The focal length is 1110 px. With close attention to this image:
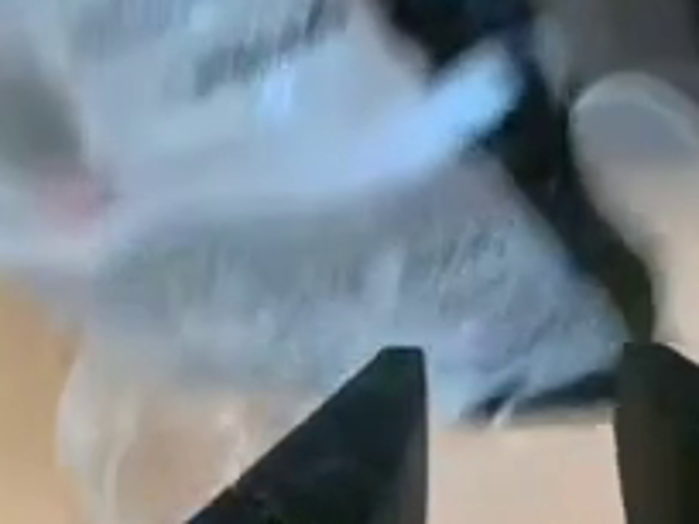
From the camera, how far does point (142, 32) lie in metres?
0.139

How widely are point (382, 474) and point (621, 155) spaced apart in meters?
0.327

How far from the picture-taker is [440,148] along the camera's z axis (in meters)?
0.140

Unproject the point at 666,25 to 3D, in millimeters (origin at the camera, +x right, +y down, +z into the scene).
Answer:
(123, -91, 420)

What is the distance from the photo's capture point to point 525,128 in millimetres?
141

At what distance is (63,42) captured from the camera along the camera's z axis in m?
0.144

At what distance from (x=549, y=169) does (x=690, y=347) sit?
25.2 cm

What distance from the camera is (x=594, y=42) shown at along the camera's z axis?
40.9 cm

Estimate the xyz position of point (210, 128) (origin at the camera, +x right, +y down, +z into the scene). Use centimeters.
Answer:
(-1.7, -1.7, 14.2)

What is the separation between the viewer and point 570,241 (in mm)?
149

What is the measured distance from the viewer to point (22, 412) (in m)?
0.318

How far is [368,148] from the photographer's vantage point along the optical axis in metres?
0.140

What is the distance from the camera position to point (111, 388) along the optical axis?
326 millimetres

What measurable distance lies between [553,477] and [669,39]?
0.177 meters

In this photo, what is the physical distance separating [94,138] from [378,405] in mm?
73

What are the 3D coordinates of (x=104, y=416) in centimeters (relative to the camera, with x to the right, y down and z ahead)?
(-6.9, 4.3, 32.3)
